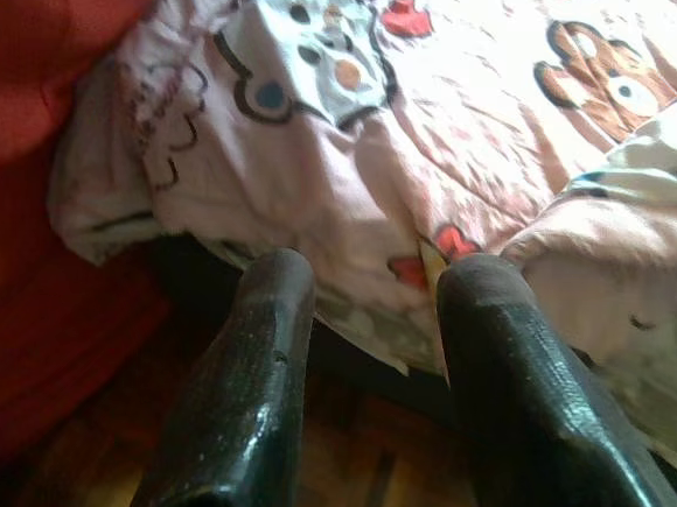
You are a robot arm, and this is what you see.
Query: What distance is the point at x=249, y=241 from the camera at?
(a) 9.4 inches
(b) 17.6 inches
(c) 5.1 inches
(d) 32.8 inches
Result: (b)
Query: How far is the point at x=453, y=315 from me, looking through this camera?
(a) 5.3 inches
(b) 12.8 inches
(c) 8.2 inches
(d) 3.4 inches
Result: (d)
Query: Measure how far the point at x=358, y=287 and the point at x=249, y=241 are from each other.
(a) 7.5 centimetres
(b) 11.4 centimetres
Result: (b)
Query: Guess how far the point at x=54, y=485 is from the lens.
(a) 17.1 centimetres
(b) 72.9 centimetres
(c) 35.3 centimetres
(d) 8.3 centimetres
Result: (b)
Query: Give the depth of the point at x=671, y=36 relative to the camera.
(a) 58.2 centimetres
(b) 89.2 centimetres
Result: (a)
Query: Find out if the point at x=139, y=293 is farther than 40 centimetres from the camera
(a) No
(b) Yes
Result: (b)
